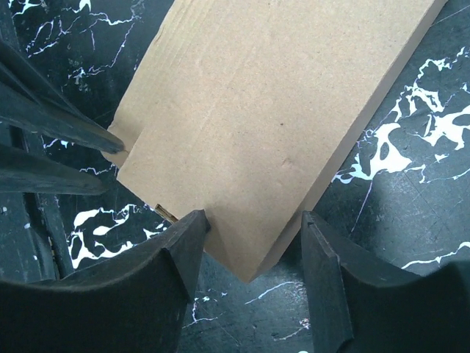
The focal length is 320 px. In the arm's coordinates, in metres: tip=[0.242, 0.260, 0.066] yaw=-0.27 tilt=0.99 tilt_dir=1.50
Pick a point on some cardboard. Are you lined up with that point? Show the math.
Cardboard: at (266, 75)
Going straight down, the gripper lands at: (251, 217)
Gap right in the image ≈ 0.009 m
Gap up in the image ≈ 0.065 m
Image right, in the arm's axes = (cos(yaw), sin(yaw)) = (cos(-0.27), sin(-0.27)) = (0.964, -0.267)
Image up, in the arm's axes = (-sin(yaw), cos(yaw)) = (0.267, 0.964)
Move = gap right × image right + gap up × image up = 0.009 × (0.964, -0.267) + 0.065 × (0.267, 0.964) = (0.026, 0.060) m
Target = tip + move = (0.242, 0.260) + (0.026, 0.060) = (0.268, 0.320) m
Length of the move = √(0.026² + 0.060²) = 0.065 m
Lined up (within 0.02 m)? 0.065 ≥ 0.02, so no
